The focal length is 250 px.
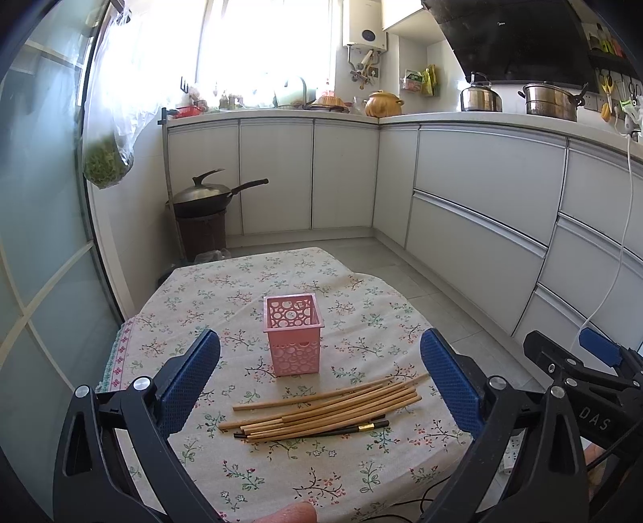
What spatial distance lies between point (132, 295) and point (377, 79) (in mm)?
2190

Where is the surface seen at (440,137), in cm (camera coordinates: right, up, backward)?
(49.9, 53.0, -86.4)

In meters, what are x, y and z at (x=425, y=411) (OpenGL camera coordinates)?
(0.146, -0.209, -0.282)

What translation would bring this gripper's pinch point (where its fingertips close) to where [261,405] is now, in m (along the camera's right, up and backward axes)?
(-0.083, -0.158, -0.160)

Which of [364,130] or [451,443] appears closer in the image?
[451,443]

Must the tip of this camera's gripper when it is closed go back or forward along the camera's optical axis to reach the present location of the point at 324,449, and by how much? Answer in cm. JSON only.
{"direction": "forward", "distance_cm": 10.8}

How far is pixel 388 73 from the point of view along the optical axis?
147.2cm

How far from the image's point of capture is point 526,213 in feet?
1.807

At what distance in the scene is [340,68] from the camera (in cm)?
151.5

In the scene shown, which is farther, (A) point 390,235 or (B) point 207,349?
(A) point 390,235

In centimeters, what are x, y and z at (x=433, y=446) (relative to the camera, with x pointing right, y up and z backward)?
(14.2, -23.3, -22.7)

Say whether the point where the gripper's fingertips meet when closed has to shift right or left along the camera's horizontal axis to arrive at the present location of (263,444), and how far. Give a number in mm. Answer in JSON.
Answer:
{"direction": "left", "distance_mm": 72}

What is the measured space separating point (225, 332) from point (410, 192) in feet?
3.495

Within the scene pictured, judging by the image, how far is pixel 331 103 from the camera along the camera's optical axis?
1333 millimetres

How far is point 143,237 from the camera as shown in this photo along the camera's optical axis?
80.6 centimetres

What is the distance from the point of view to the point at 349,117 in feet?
4.021

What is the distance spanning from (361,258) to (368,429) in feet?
3.729

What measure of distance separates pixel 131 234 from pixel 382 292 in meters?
0.859

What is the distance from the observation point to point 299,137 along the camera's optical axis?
48.19 inches

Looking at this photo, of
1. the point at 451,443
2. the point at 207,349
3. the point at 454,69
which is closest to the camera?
the point at 207,349

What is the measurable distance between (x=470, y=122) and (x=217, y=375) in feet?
3.428

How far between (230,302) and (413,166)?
102.9cm

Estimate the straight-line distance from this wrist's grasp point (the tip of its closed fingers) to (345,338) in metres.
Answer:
0.316

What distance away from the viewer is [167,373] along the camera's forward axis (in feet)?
0.241

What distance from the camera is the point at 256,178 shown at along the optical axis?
1.260 meters

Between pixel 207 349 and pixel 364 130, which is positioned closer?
pixel 207 349

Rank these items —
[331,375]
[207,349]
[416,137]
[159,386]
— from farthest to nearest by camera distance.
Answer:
[416,137]
[331,375]
[207,349]
[159,386]
